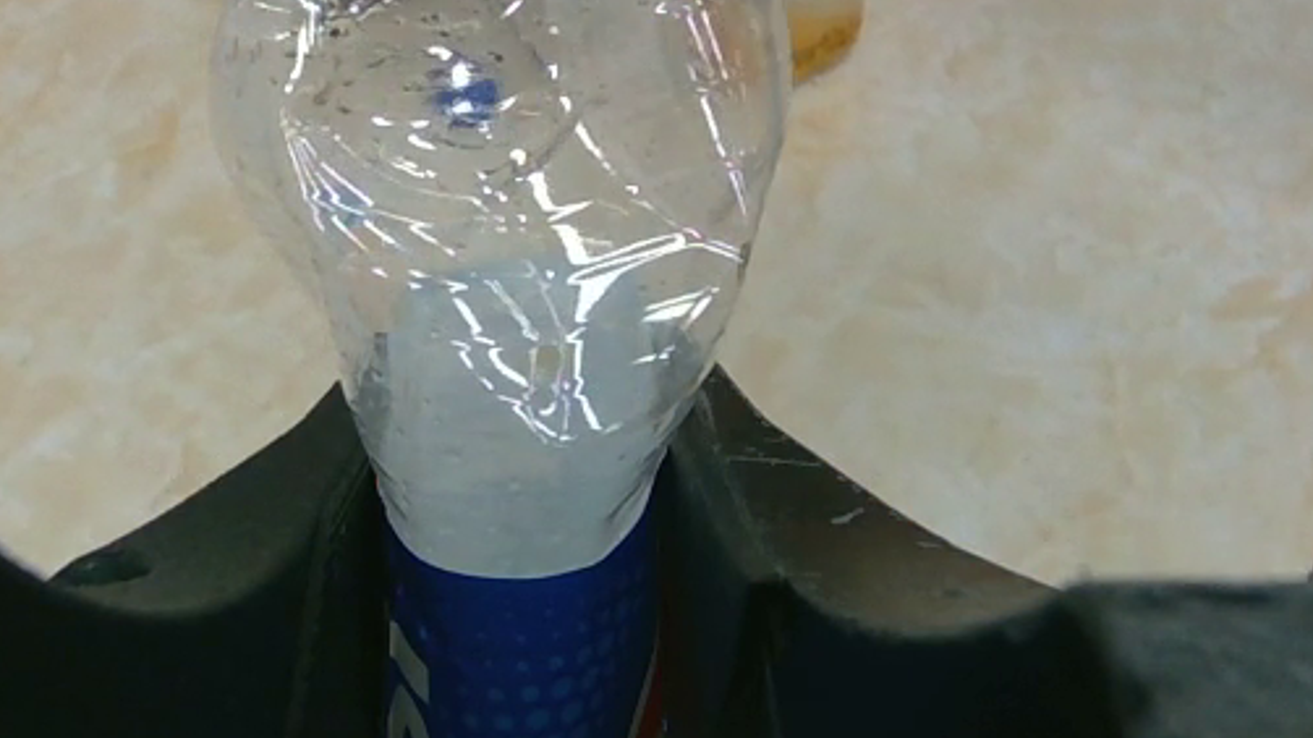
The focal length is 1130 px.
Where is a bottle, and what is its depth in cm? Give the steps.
Position in the image: (503, 74)
Edge pixels: (249, 206), (762, 206)
Apparent size = 762 - 249 = 513 px
True size ≈ 4.4 cm
Depth = focal length * true size / apparent size = 1130 * 4.4 / 513 = 9.7 cm
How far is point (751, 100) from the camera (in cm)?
9.8
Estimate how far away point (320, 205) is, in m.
0.092
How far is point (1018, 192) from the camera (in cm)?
42.6
